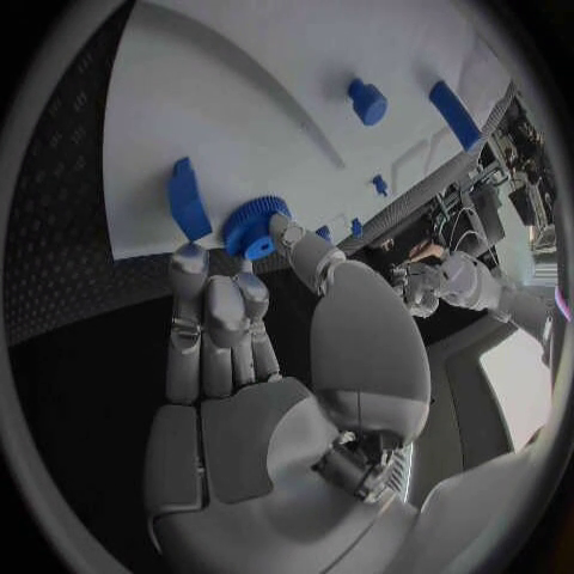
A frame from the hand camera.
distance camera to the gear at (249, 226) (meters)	0.117
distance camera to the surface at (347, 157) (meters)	0.109
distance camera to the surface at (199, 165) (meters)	0.065
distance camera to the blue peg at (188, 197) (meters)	0.052
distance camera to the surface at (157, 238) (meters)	0.088
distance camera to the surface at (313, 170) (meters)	0.111
